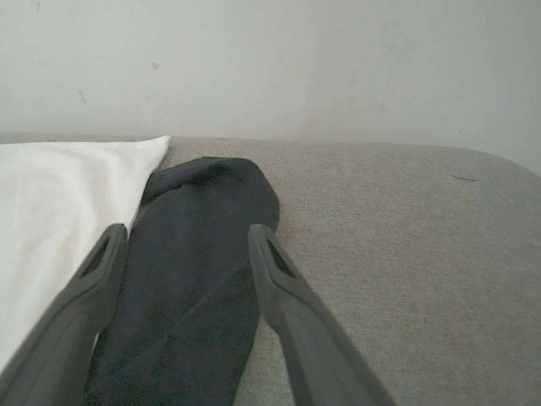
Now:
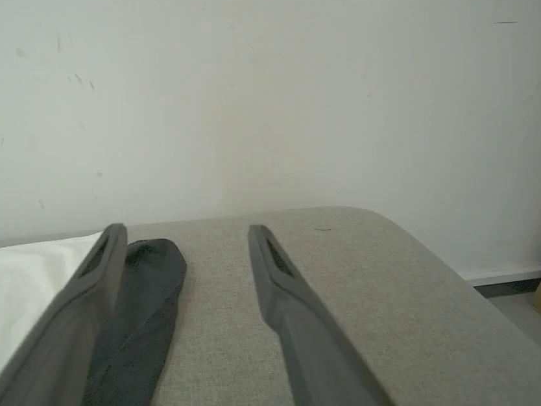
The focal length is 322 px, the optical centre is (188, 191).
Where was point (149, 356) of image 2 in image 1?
[231, 333]
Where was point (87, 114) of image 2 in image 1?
out of view
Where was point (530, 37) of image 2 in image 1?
out of view
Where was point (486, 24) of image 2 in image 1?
out of view
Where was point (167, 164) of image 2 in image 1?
[244, 63]
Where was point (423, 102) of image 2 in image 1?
out of view
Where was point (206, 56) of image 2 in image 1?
out of view
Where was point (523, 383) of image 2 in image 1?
out of view
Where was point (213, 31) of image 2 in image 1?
out of view
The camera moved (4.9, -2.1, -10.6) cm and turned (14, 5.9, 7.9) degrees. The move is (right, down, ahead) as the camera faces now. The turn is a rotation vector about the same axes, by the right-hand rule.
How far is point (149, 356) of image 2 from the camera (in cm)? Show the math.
Match in image 1: (231, 333)
Lens distortion: small
Corrected for the turn = (231, 333) rotated by (-14, -5.9, -7.9) degrees = (229, 431)
Shift in x = 229 - 149 = 80 px
Pixels from centre = 229 - 188 = 41 px
Depth = (focal length * move right - pixels from centre * move ahead) / shift = (322 * 4.9 - 41 * (-10.6)) / 80 = (1577.8 - (-434.6)) / 80 = 2012.4 / 80 = 25.2 cm
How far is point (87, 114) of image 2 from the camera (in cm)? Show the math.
Match in image 1: out of view, so can't triangulate
Estimated depth: about 53.0 cm
